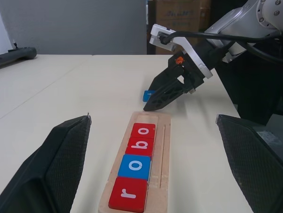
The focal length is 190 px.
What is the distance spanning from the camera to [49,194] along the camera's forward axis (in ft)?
0.202

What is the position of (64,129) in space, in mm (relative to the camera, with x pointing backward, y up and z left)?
(-77, -9, 31)

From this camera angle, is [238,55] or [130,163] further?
[238,55]

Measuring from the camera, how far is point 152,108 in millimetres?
303

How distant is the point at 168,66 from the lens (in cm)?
30.4

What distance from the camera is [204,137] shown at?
0.847 feet

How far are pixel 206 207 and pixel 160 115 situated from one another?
0.128 m

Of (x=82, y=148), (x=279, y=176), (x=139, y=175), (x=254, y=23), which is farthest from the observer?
(x=254, y=23)

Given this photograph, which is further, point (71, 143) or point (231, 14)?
point (231, 14)

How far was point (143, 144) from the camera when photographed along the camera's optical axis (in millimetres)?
211

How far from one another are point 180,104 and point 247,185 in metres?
0.264

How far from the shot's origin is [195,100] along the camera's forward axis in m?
0.348

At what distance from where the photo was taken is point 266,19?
0.234 metres

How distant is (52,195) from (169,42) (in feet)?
0.802

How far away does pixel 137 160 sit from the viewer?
18.8 centimetres

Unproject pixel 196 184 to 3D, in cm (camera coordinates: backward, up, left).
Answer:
(-19.4, -7.8, -5.6)
